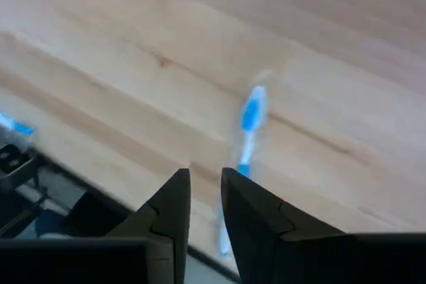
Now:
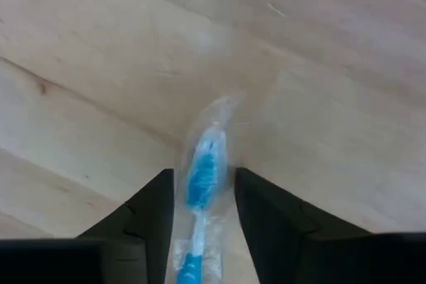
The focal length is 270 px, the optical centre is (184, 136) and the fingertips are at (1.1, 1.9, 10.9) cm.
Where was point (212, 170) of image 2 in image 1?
[257, 112]
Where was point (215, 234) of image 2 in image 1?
[257, 146]
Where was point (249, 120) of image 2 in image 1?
[279, 82]
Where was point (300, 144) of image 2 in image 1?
[308, 95]
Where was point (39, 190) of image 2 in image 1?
[152, 123]
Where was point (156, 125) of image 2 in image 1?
[224, 83]
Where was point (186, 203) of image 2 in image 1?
[241, 127]
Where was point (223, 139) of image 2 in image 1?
[264, 93]
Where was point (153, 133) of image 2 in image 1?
[222, 88]
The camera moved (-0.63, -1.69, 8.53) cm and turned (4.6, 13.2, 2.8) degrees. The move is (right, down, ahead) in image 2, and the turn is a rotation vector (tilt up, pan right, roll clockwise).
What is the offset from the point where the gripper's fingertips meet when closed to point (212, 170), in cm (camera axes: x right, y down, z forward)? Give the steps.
Match in image 1: (257, 112)
Lens distortion: small
Corrected for the turn = (257, 112) rotated by (-4.6, -13.2, -2.8) degrees = (192, 132)
Parallax in y = 132 - 170 = -38 px
Pixels from centre = 132 - 136 = -4 px
Depth = (focal length × move down - pixels from centre × move ahead) / parallax = (270 × (-1.69) - (-4) × 8.53) / (-38) = (-456.3 - (-34.12)) / (-38) = -422.18 / (-38) = 11.1 cm
Right of the camera = (x - centre x) × depth / focal length = (212 - 184) × 11.1 / 270 = 1.2 cm
Down from the camera = (y - centre y) × depth / focal length = (170 - 136) × 11.1 / 270 = 1.4 cm
Offset = (right, down, depth) - fingertips = (1.2, 1.4, 11.1) - (1.1, 1.9, 10.9) = (0.1, -0.5, 0.2) cm
Would the fingertips close on that exact spot? yes
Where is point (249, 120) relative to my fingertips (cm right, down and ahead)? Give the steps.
Match in image 1: (279, 82)
Lens distortion: small
Corrected for the turn = (279, 82) rotated by (-4.6, -13.2, -2.8) degrees = (210, 104)
Parallax in x = 210 - 249 = -39 px
Pixels from centre = 210 - 184 = 26 px
Depth = (focal length × move right - pixels from centre × move ahead) / parallax = (270 × (-0.63) - 26 × 8.53) / (-39) = (-170.1 - 221.78) / (-39) = -391.88 / (-39) = 10.0 cm
Right of the camera = (x - centre x) × depth / focal length = (249 - 184) × 10.0 / 270 = 2.4 cm
Down from the camera = (y - centre y) × depth / focal length = (120 - 136) × 10.0 / 270 = -0.6 cm
Offset = (right, down, depth) - fingertips = (2.4, -0.6, 10.0) - (1.1, 1.9, 10.9) = (1.3, -2.5, -0.9) cm
Would the fingertips close on that exact spot? no
